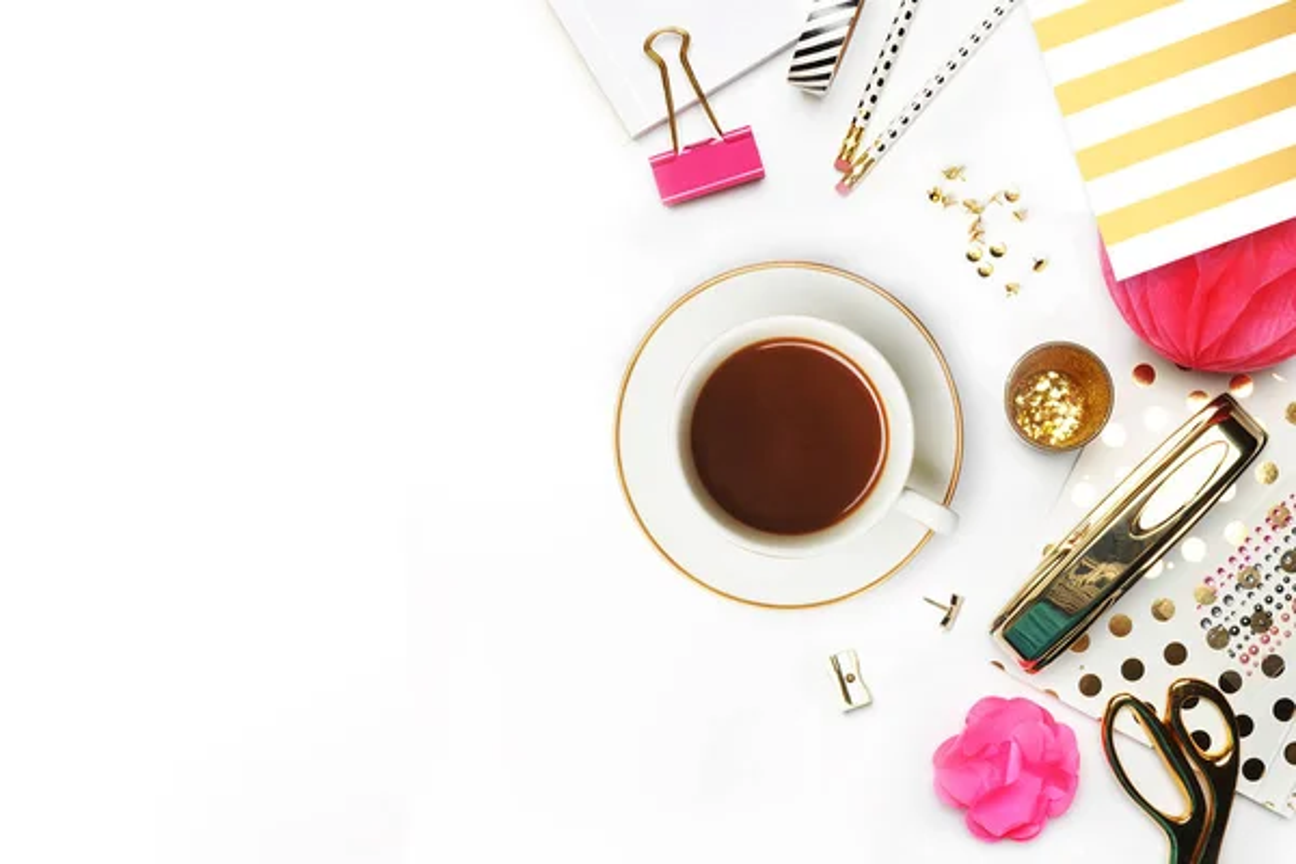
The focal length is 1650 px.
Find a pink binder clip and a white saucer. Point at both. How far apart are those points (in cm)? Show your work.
Pink binder clip: pixel (703, 154), depth ≈ 70.3 cm
White saucer: pixel (659, 443), depth ≈ 71.4 cm
Difference across the image ≈ 12.5 cm
Depth difference = 71.4 − 70.3 = 1.1 cm
Total distance = √(difference across the image² + depth difference²) = √(12.5² + 1.1²) = 12.5 cm
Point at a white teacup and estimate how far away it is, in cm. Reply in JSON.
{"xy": [893, 443], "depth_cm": 68.1}
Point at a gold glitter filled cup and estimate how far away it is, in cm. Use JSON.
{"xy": [1059, 396], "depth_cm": 71.6}
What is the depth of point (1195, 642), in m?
0.713
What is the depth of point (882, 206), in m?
0.714
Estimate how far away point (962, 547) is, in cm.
71.7
